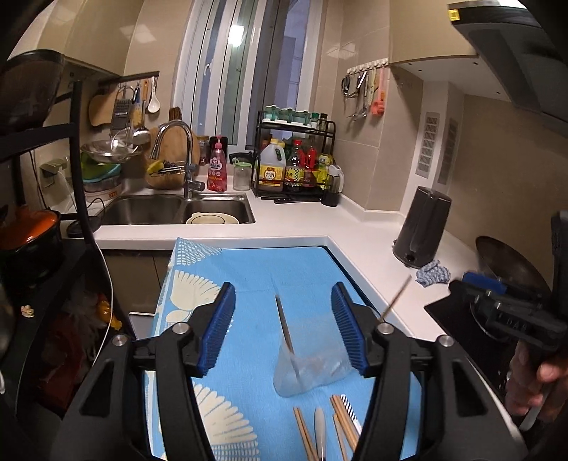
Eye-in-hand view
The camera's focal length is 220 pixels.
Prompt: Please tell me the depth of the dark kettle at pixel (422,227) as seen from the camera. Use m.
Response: ~0.537 m

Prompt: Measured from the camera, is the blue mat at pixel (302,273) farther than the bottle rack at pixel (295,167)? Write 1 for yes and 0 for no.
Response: 0

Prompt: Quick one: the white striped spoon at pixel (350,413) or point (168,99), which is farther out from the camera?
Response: point (168,99)

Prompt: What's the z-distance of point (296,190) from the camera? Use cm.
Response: ~108.0 cm

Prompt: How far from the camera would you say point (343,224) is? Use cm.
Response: ~86.2 cm

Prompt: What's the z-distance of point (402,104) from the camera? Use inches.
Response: ~27.4 in

